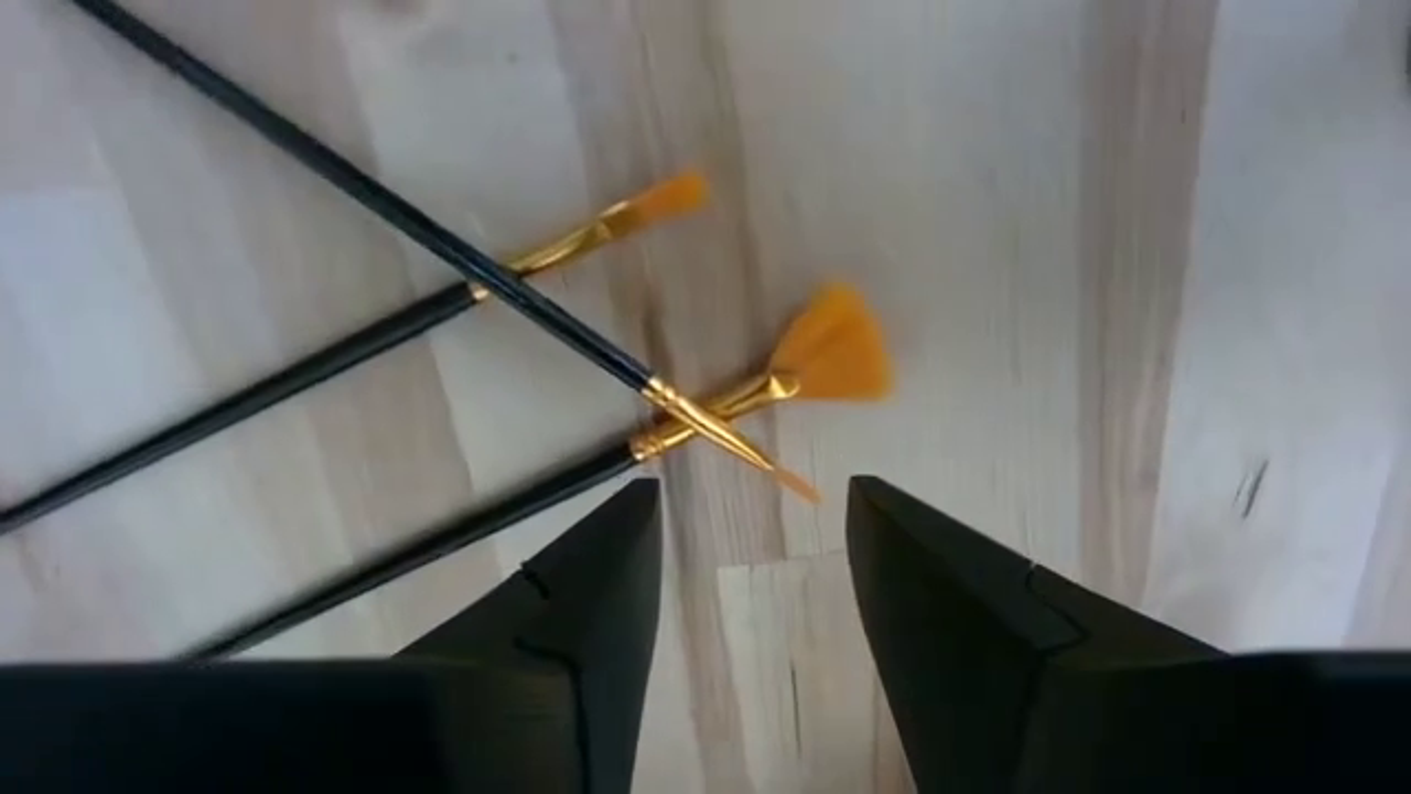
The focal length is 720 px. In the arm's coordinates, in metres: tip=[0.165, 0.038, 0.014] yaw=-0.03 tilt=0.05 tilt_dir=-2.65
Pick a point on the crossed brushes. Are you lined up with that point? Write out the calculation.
Crossed brushes: pixel (702, 422)
Going straight down, the gripper lands at: (764, 437)
Gap right in the picture ~ -0.011 m
Gap up in the picture ~ 0.004 m
Picture right, in the arm's axes = (cos(yaw), sin(yaw)) = (cos(-0.03), sin(-0.03)) = (1.000, -0.030)
Picture up, in the arm's axes = (-sin(yaw), cos(yaw)) = (0.030, 1.000)
Move = gap right * picture right + gap up * picture up = -0.011 * (1.000, -0.030) + 0.004 * (0.030, 1.000) = (-0.011, 0.004) m
Goal = tip + move = (0.165, 0.038) + (-0.011, 0.004) = (0.154, 0.042) m
Distance to move = sqrt((-0.011)**2 + 0.004**2) = 0.012 m
Lined up (within 0.02 m)? 0.012 < 0.02, so yes
